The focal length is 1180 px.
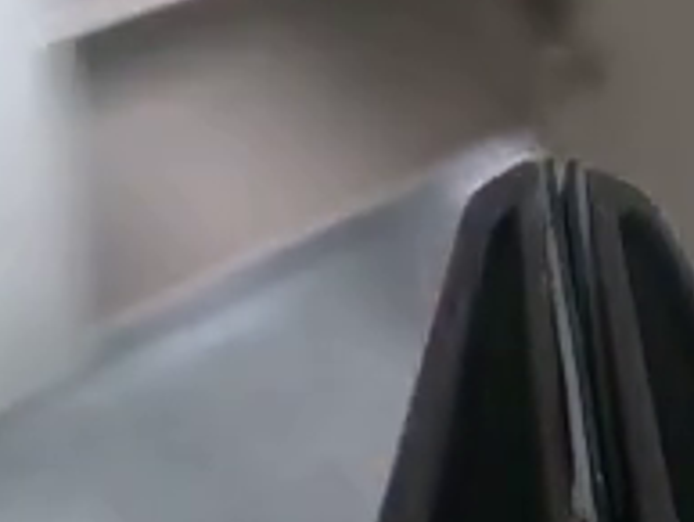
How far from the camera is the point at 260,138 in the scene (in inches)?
33.37

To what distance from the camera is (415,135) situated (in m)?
0.874

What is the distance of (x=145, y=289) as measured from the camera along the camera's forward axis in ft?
2.551

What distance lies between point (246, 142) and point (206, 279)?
0.110 m

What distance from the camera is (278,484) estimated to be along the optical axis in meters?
0.884

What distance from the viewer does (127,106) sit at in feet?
2.747

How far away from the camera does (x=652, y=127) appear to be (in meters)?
0.774

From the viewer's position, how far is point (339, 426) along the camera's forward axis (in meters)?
0.915

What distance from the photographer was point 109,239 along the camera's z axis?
78.9 centimetres

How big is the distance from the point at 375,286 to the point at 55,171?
0.434 metres

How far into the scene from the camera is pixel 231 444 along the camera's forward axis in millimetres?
893

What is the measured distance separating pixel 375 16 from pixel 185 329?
0.936ft

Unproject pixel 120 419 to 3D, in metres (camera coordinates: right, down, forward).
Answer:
(-0.164, 0.117, 0.888)

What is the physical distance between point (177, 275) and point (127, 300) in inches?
1.44

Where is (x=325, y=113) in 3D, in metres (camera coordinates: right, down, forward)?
(-0.013, -0.109, 0.867)

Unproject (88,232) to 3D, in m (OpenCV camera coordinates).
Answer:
(-0.166, -0.019, 0.787)
